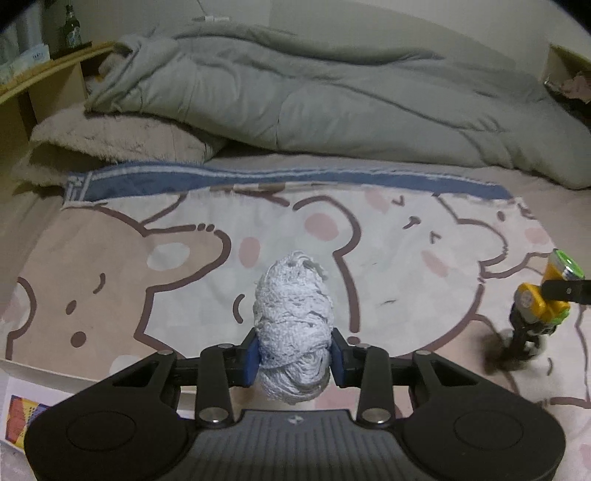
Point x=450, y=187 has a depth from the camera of 0.48 metres.
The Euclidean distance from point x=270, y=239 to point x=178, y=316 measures 0.16 metres.
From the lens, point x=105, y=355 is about 0.25 metres away.
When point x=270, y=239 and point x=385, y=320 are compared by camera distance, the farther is point x=270, y=239.
